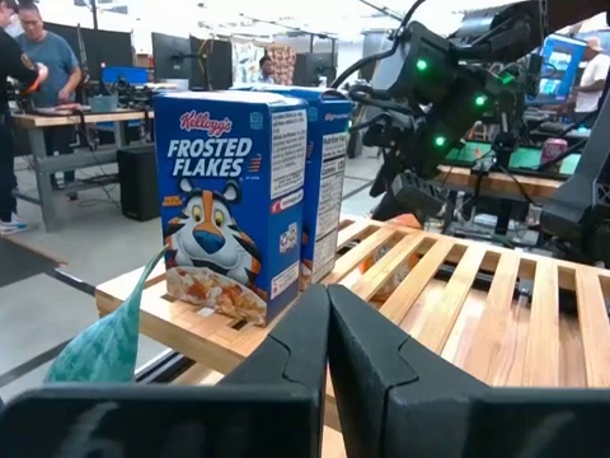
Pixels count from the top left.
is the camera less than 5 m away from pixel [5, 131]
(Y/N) Y
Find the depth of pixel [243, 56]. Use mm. 4683 mm
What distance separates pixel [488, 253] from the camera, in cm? 35.8 cm
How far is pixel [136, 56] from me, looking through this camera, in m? 4.189 m
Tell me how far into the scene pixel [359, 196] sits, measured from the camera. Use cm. 365.0 cm
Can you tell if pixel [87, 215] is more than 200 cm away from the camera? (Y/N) Y
